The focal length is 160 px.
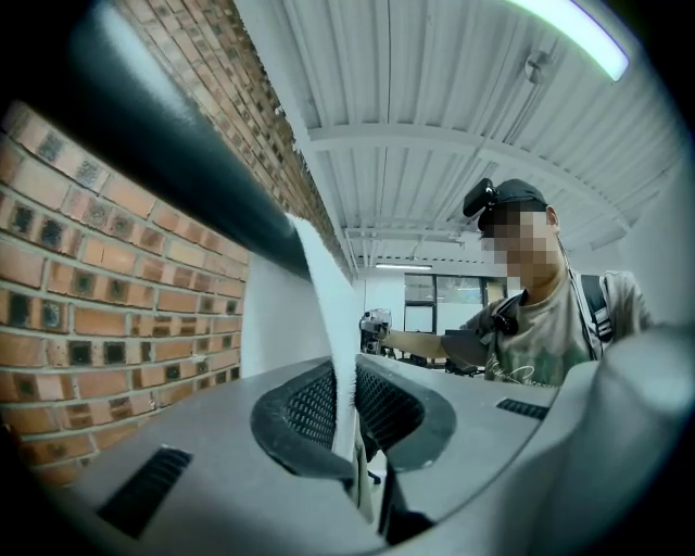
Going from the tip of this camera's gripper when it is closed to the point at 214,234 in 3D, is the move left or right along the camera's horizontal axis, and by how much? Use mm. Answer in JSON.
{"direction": "left", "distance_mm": 396}

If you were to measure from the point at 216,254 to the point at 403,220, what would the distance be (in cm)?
245.3

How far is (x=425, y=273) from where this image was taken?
425.7 centimetres

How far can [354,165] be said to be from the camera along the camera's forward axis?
4.842 ft

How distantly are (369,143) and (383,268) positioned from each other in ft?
11.19

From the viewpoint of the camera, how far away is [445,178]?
1.46 m

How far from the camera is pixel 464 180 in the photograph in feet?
4.68

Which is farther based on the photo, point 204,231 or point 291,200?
point 291,200

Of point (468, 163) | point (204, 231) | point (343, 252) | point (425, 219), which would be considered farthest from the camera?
point (343, 252)

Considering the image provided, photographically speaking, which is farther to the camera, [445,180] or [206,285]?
[445,180]

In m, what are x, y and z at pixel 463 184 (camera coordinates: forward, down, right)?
(1.472, -1.047, 1.318)

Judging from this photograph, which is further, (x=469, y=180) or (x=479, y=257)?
(x=479, y=257)

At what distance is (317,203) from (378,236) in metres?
1.39

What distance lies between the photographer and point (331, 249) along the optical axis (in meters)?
1.92

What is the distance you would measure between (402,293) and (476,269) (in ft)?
7.80

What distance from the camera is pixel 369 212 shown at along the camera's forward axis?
228.8 cm

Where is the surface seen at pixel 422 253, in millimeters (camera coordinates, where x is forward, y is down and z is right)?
(3728, -561, 1856)

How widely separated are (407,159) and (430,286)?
11.962 ft

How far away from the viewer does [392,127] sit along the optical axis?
3.208ft

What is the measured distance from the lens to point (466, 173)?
1.32m

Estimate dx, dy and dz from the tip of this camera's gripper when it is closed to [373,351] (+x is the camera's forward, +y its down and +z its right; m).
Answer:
(0.370, 0.179, 0.075)

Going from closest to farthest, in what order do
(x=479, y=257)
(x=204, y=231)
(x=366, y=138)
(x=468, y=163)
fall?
(x=204, y=231)
(x=366, y=138)
(x=468, y=163)
(x=479, y=257)

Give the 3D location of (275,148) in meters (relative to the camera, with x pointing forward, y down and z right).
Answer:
(0.621, -0.608, -0.335)

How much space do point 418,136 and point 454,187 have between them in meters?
0.94

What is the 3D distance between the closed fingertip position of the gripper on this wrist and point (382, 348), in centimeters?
46.2

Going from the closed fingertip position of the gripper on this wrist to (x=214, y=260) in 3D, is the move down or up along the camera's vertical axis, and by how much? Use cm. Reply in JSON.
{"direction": "up", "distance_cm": 10.3}

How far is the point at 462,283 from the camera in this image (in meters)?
4.14
